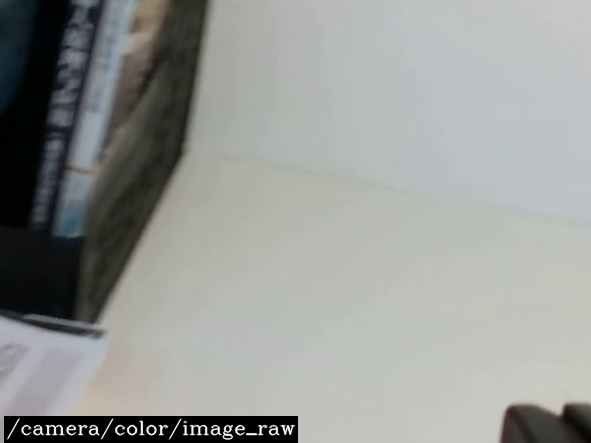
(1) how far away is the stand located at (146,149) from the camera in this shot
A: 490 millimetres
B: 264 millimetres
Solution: A: 490 millimetres
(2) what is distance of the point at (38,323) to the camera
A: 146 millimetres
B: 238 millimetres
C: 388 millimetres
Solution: C: 388 millimetres
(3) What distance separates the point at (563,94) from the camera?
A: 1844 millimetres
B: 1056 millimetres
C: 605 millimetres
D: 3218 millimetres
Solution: C: 605 millimetres
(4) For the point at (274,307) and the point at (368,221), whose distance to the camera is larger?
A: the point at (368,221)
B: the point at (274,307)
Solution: A: the point at (368,221)
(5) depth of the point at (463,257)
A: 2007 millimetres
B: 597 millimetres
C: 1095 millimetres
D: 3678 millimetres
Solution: B: 597 millimetres
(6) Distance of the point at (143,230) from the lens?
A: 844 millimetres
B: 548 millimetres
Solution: B: 548 millimetres
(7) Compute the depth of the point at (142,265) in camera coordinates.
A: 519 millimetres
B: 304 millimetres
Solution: A: 519 millimetres
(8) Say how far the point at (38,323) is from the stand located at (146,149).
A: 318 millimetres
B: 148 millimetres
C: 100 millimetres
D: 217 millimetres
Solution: B: 148 millimetres
